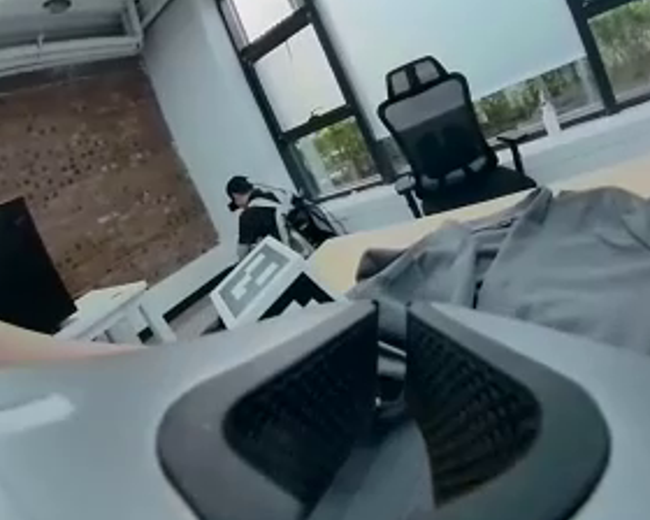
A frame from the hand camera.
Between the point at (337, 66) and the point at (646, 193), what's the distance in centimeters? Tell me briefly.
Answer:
Going straight from the point at (337, 66) to the point at (646, 193) covers 240 cm.
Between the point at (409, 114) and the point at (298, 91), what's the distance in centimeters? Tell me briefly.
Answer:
Going straight from the point at (409, 114) to the point at (298, 91) covers 136 cm.
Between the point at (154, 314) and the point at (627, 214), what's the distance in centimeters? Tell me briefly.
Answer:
Going straight from the point at (154, 314) to the point at (627, 214) covers 154 cm.
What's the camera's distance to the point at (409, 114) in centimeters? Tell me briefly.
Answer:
The point at (409, 114) has a depth from the camera of 166 cm.
